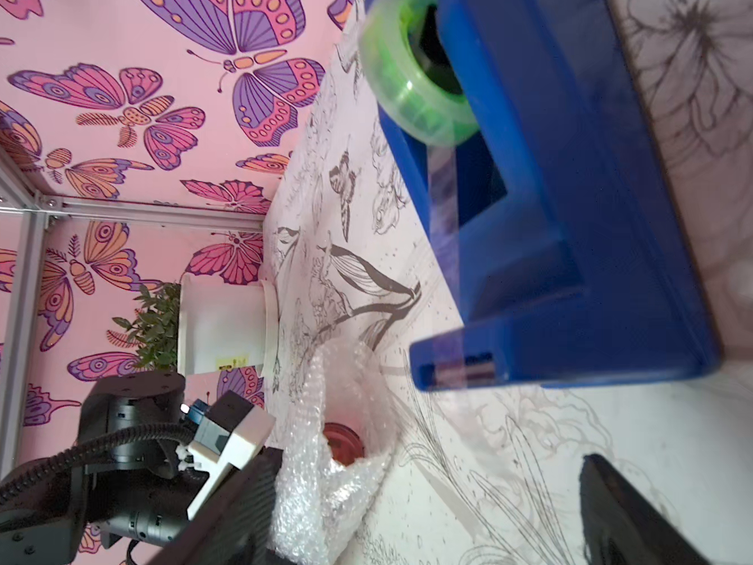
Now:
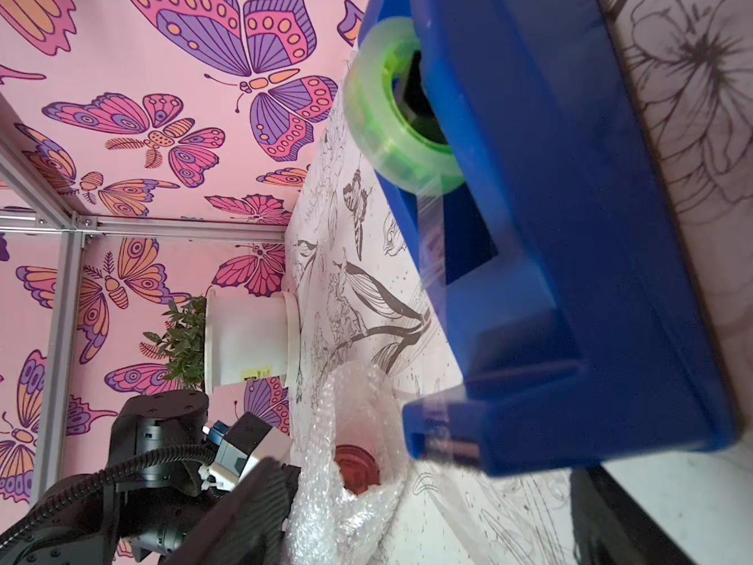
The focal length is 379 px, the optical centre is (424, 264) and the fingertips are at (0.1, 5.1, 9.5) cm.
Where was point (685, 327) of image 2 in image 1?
[675, 264]
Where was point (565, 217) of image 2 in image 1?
[570, 160]
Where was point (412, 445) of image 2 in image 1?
[419, 382]
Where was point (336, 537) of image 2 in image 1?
[321, 510]
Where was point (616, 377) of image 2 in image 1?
[615, 303]
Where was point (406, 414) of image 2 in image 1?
[414, 352]
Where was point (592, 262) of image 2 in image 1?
[593, 201]
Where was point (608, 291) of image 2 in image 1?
[608, 228]
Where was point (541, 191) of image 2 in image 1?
[549, 134]
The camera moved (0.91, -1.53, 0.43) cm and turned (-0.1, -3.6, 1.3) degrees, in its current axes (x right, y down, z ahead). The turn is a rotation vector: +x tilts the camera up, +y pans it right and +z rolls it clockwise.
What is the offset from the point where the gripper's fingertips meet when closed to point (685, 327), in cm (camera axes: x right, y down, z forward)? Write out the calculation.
Match in image 1: (675, 264)
Lens distortion: small
With the camera's turn undone = (675, 264) rotated by (0.1, 3.6, -1.3) degrees = (711, 257)
Shift in y = 257 - 327 = -70 px
Pixels from centre = 257 - 264 = -7 px
Depth = (focal length * move down - pixels from centre * move ahead) / shift = (379 * (-1.53) - (-7) * 0.43) / (-70) = (-579.87 - (-3.01)) / (-70) = -576.86 / (-70) = 8.2 cm
Right of the camera = (x - centre x) * depth / focal length = (685 - 424) * 8.2 / 379 = 5.6 cm
Down from the camera = (y - centre y) * depth / focal length = (327 - 264) * 8.2 / 379 = 1.4 cm
Offset = (right, down, depth) - fingertips = (5.6, 1.4, 8.2) - (0.1, 5.1, 9.5) = (5.5, -3.7, -1.3) cm
Between the fingers? no
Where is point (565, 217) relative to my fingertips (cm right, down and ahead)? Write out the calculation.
Match in image 1: (570, 160)
Lens distortion: small
With the camera's turn undone = (570, 160) rotated by (0.1, 3.6, -1.3) degrees = (596, 153)
Shift in y = 153 - 217 = -64 px
Pixels from centre = 153 - 264 = -111 px
Depth = (focal length * move down - pixels from centre * move ahead) / shift = (379 * (-1.53) - (-111) * 0.43) / (-64) = (-579.87 - (-47.73)) / (-64) = -532.14 / (-64) = 8.3 cm
Right of the camera = (x - centre x) * depth / focal length = (565 - 424) * 8.3 / 379 = 3.1 cm
Down from the camera = (y - centre y) * depth / focal length = (217 - 264) * 8.3 / 379 = -1.0 cm
Offset = (right, down, depth) - fingertips = (3.1, -1.0, 8.3) - (0.1, 5.1, 9.5) = (3.0, -6.1, -1.2) cm
Between the fingers? no
